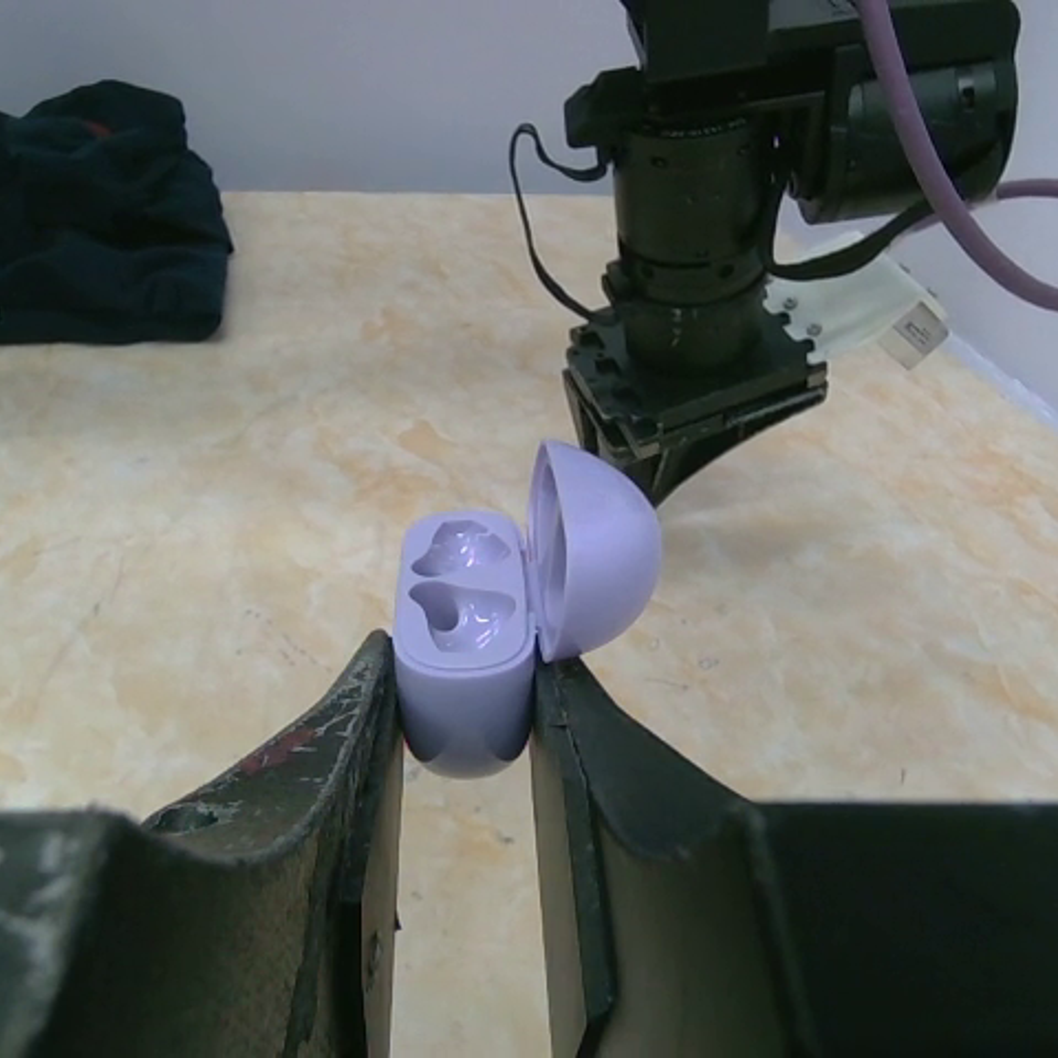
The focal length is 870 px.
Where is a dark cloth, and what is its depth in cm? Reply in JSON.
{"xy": [69, 219], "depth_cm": 47.9}
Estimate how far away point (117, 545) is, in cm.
37.1
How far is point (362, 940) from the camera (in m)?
0.09
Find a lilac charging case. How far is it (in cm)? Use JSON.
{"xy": [490, 600], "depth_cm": 12.8}
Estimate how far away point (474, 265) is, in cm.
63.6
